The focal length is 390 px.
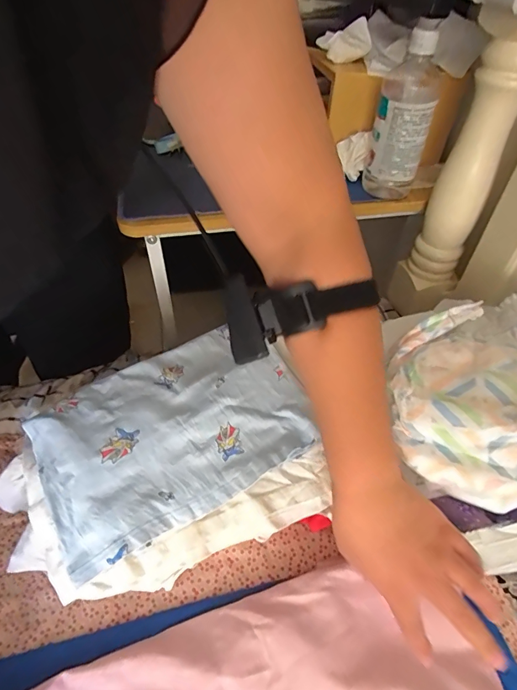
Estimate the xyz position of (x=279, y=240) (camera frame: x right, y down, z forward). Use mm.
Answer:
(15, -72, 268)

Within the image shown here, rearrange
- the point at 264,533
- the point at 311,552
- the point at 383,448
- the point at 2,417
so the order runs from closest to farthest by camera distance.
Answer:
the point at 383,448 → the point at 264,533 → the point at 311,552 → the point at 2,417

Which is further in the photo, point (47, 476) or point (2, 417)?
point (2, 417)

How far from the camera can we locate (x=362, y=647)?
0.347m

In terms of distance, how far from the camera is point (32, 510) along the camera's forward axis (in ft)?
1.189

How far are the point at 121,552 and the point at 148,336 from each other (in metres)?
0.390

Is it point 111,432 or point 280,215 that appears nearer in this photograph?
point 280,215

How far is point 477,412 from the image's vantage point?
322 millimetres

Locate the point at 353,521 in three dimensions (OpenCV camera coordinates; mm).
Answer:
(71, 132, 292)

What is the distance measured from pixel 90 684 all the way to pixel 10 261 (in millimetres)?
355

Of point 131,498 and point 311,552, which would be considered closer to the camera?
point 131,498

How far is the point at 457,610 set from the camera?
0.926 ft

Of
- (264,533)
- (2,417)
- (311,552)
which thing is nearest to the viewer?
(264,533)

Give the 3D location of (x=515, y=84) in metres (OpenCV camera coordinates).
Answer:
(0.266, -0.269, 0.403)

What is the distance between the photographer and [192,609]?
38.4 cm

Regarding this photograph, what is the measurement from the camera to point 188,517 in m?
0.345

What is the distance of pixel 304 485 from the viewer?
39.6 centimetres

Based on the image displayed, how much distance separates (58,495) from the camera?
34.3cm

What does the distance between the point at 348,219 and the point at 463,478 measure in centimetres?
22.1

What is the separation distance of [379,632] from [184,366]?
1.021 feet

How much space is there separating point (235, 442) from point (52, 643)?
258 millimetres

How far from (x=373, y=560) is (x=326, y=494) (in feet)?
0.346

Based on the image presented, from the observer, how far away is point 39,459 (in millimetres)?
368
